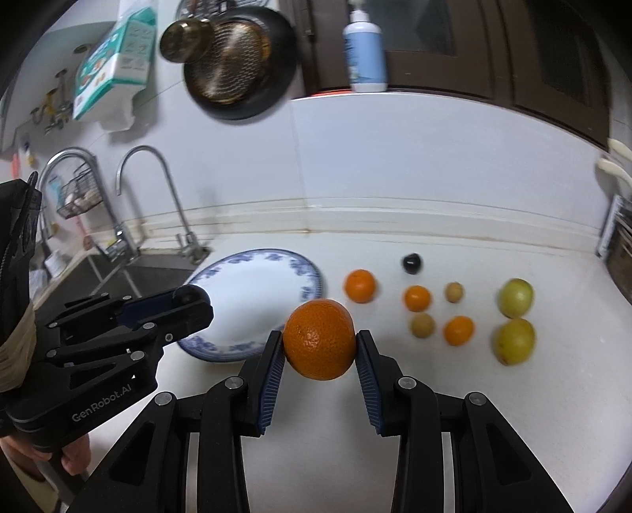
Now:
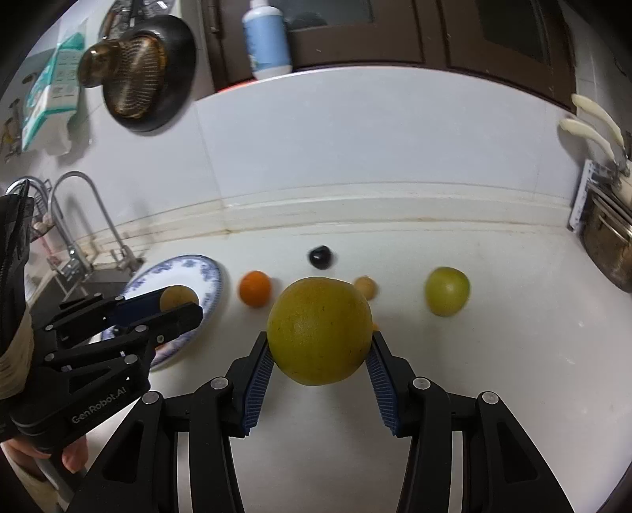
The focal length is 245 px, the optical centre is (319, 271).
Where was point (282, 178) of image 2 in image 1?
[369, 187]
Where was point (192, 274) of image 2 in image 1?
[278, 268]
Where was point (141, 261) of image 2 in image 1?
[206, 250]
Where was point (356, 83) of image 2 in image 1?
[445, 112]
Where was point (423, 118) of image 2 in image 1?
[495, 150]
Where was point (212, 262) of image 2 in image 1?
[301, 258]
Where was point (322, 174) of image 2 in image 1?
[407, 188]
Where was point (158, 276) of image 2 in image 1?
[235, 266]
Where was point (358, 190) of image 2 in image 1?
[435, 207]
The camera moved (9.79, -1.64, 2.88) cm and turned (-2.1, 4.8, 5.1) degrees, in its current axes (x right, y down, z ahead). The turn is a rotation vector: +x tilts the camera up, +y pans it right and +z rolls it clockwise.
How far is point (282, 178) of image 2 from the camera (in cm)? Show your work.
In image 1: (369, 187)
Lens distortion: too large to triangulate
Depth ~ 36.5 cm
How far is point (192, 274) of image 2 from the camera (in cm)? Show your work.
In image 1: (278, 268)
Lens distortion: too large to triangulate
Depth ~ 32.9 cm
